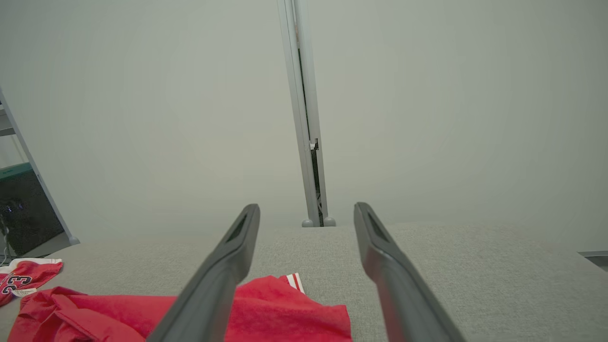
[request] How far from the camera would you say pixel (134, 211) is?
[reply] 80.4 centimetres from the camera.
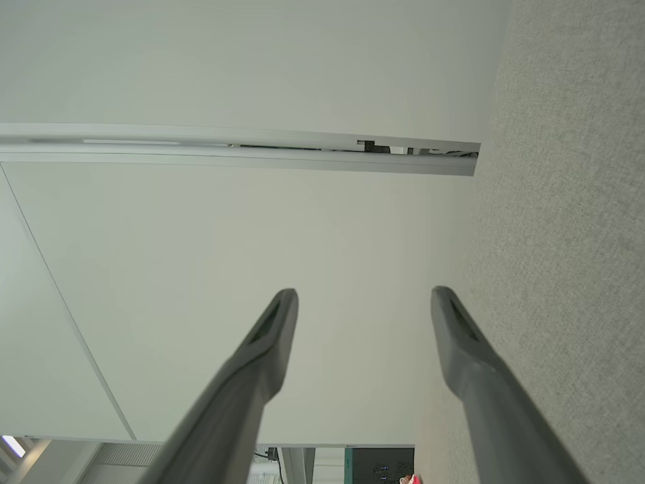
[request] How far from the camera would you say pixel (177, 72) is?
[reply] 61.8 centimetres from the camera.
